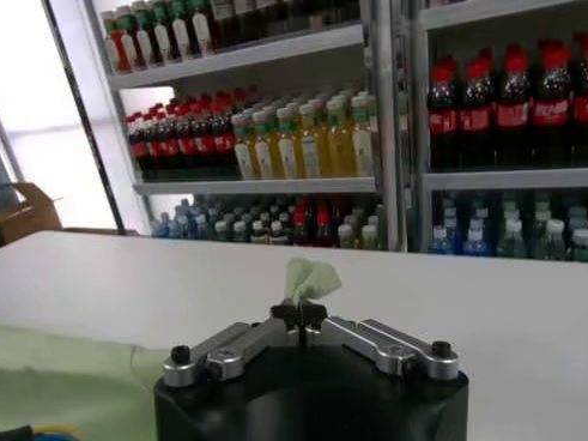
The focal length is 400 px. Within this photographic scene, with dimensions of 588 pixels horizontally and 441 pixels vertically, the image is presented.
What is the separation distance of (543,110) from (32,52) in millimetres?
2616

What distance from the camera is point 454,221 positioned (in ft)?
3.434

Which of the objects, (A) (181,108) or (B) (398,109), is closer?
(B) (398,109)

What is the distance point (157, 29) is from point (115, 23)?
0.176 meters

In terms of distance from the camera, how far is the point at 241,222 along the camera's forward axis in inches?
50.60

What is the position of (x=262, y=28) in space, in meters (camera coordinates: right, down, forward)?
(-0.083, -0.507, 1.050)

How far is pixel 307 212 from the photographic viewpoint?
1186 mm

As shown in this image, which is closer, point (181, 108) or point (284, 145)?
point (284, 145)

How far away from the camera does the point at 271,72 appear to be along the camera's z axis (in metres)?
1.383

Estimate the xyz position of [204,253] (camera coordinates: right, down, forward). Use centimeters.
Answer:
(-13.5, 5.0, 59.6)

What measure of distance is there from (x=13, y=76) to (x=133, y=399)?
283.9 cm

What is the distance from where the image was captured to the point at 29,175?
9.073 feet

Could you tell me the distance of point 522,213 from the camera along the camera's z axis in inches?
40.43

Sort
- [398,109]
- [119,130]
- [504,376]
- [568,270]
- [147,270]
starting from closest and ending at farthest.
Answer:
1. [504,376]
2. [568,270]
3. [147,270]
4. [398,109]
5. [119,130]

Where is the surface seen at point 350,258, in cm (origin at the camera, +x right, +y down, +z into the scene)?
(7.1, 4.8, 50.6)

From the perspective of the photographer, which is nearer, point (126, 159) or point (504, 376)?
point (504, 376)

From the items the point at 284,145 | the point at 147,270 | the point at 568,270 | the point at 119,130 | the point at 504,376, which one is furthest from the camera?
the point at 119,130

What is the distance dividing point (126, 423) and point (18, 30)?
8.964ft

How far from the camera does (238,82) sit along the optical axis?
1452 millimetres

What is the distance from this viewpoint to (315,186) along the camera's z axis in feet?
3.530

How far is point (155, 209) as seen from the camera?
2.354 meters

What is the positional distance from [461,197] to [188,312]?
3.044 feet

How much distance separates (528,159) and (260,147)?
2.184 feet
